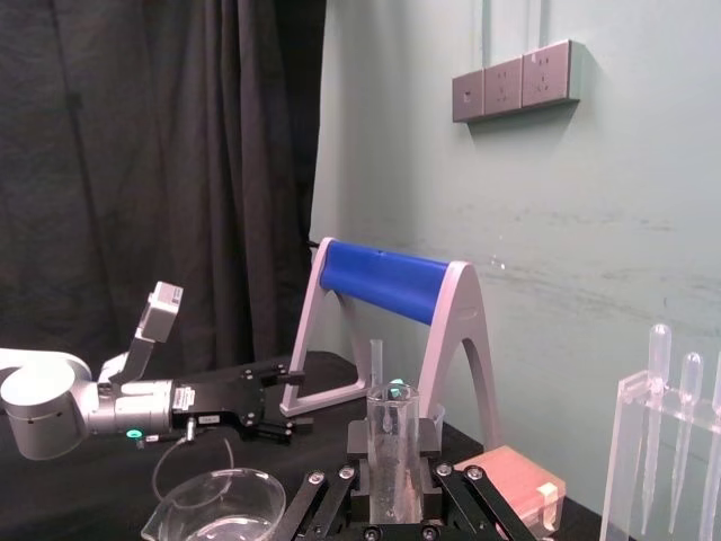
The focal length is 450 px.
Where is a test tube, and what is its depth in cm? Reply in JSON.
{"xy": [394, 453], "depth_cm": 14.7}
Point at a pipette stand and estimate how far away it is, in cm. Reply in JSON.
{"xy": [622, 502], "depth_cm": 40.2}
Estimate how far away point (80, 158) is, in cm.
110.5
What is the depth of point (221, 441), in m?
0.63
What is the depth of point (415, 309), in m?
0.50
